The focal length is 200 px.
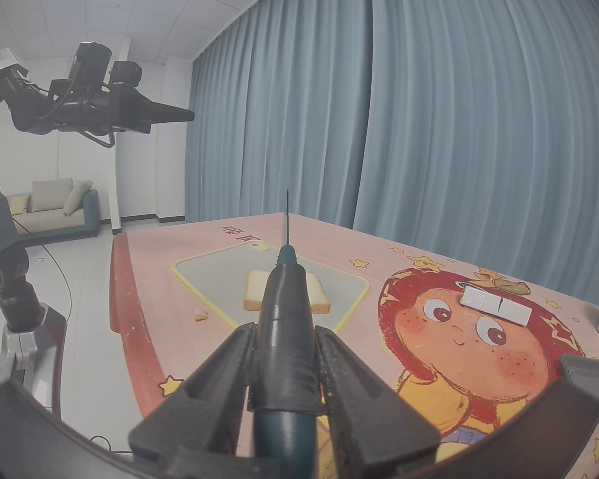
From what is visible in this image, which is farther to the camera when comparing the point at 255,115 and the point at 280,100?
the point at 255,115

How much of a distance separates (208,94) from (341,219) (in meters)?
2.520

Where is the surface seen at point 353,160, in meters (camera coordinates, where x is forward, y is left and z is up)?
(1.036, -0.306, 0.436)

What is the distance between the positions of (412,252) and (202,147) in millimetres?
2812

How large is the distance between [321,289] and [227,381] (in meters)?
0.204

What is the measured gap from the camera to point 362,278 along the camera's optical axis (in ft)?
1.007

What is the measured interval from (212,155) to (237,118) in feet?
2.253

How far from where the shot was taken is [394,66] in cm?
78.4

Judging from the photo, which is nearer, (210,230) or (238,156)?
(210,230)

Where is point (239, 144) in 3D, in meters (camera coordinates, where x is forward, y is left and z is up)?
(1.767, 0.588, 0.932)

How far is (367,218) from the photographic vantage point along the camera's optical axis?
105.4 centimetres

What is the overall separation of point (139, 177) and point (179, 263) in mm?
3598

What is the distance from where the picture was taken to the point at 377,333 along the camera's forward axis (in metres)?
0.197

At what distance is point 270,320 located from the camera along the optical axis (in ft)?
0.236

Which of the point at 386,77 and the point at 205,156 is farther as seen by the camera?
the point at 205,156

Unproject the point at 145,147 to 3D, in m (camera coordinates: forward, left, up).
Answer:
(2.565, 2.576, 1.515)

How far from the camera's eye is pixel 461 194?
74.0 centimetres

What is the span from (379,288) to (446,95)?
100.5 cm

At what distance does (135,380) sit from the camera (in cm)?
10.4

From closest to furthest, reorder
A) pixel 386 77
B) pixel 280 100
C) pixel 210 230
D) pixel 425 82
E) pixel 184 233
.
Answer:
pixel 184 233 → pixel 210 230 → pixel 425 82 → pixel 386 77 → pixel 280 100

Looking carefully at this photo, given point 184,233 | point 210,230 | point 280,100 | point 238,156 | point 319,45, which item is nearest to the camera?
point 184,233

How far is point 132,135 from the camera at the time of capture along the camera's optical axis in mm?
2326

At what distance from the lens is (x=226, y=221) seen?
1.841ft
